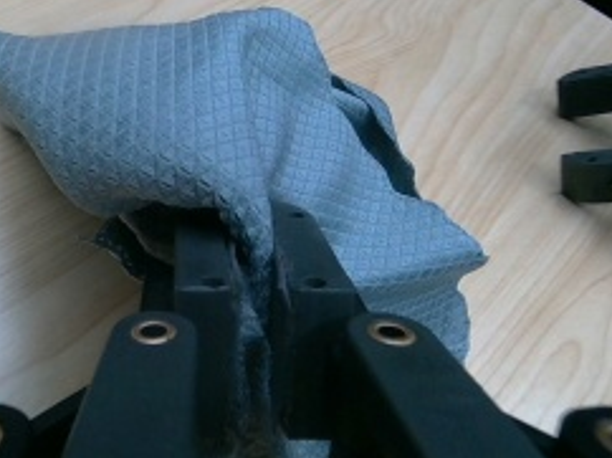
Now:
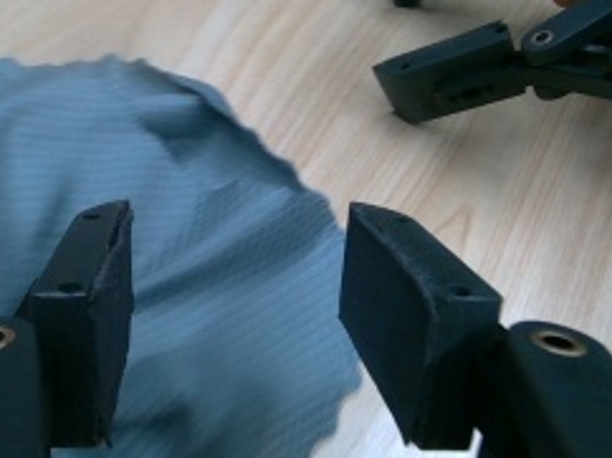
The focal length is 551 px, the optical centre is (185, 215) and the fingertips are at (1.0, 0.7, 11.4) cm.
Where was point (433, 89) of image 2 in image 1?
[609, 181]
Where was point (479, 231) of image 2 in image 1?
out of view
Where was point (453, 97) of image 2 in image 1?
out of view
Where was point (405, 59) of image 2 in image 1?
[593, 154]
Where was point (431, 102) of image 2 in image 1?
[603, 190]
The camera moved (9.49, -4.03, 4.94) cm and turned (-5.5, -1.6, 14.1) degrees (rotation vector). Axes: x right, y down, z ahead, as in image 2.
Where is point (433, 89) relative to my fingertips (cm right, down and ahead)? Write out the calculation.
Same point in image 1: (609, 181)
Lens distortion: small
Without the rotation = (609, 181) rotated by (5.5, 1.6, -14.1) degrees = (614, 17)
Disparity in x = 614 - 433 = 181 px
Pixels from centre = 614 - 185 = 429 px
Depth = (focal length × move right - pixels from centre × move ahead) / disparity = (551 × 9.49 - 429 × 4.94) / 181 = (5228.99 - 2119.26) / 181 = 3109.73 / 181 = 17.2 cm
Right of the camera = (x - centre x) × depth / focal length = (433 - 185) × 17.2 / 551 = 7.7 cm
Down from the camera = (y - centre y) × depth / focal length = (89 - 215) × 17.2 / 551 = -3.9 cm
From the fingertips = (right, down, depth) - fingertips = (7.7, -3.9, 17.2) - (1.0, 0.7, 11.4) = (6.7, -4.6, 5.8) cm
If I closed now, would that point be between the fingertips? no
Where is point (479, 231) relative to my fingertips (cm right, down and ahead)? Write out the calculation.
Same point in image 1: out of view, so can't triangulate
Depth by eye ≈ 16.7 cm
Right of the camera = (x - centre x) × depth / focal length = (479 - 185) × 16.7 / 551 = 8.9 cm
Down from the camera = (y - centre y) × depth / focal length = (231 - 215) × 16.7 / 551 = 0.5 cm
From the fingertips = (right, down, depth) - fingertips = (8.9, 0.5, 16.7) - (1.0, 0.7, 11.4) = (7.9, -0.2, 5.3) cm
If I closed now, would that point be between the fingertips? no
